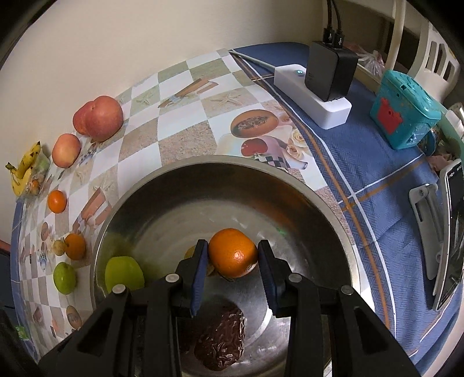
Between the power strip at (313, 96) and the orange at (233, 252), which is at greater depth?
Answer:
The power strip.
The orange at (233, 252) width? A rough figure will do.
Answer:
3 centimetres.
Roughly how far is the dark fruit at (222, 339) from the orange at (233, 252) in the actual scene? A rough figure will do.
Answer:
7 centimetres.
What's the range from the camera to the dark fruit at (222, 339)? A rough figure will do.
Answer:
10 centimetres.
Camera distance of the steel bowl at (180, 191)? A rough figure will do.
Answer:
16 centimetres.
